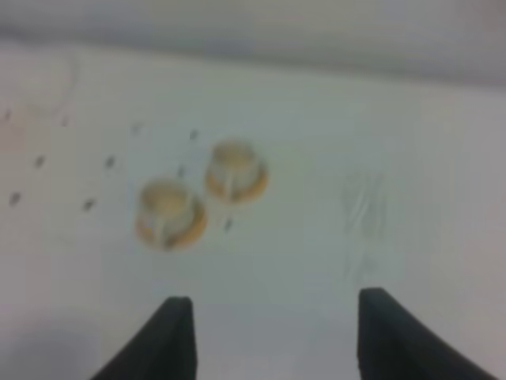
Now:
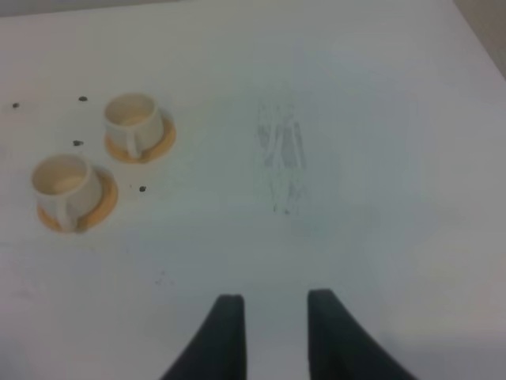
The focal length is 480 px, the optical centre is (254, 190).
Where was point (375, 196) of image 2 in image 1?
[448, 282]
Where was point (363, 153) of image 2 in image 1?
[442, 238]
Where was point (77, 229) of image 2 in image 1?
[166, 246]
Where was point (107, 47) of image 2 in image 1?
[223, 95]
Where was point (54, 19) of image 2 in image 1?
[183, 64]
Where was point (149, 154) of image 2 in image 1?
[241, 195]
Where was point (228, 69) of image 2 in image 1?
[325, 135]
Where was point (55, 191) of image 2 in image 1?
[156, 210]
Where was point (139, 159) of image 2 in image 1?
[231, 197]
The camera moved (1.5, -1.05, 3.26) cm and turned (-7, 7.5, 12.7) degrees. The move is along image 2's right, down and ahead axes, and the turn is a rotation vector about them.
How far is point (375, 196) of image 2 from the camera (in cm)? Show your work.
Match in image 1: (448, 282)
Lens distortion: small
Without the rotation = (448, 282) rotated by (7, -7.5, -12.7) degrees = (385, 184)
Parallax in y = 184 - 196 = -12 px
Pixels from centre = 184 - 190 = -6 px
Depth = (focal length * move down - pixels from centre * move ahead) / parallax = (480 * (-1.05) - (-6) * 3.26) / (-12) = (-504 - (-19.56)) / (-12) = -484.44 / (-12) = 40.4 cm
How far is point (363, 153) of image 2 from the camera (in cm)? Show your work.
Match in image 1: (442, 238)
Lens distortion: small
Without the rotation = (442, 238) rotated by (7, -7.5, -12.7) degrees = (372, 145)
Parallax in x = 372 - 363 = 9 px, too small to triangulate
Depth ≈ 43.5 cm
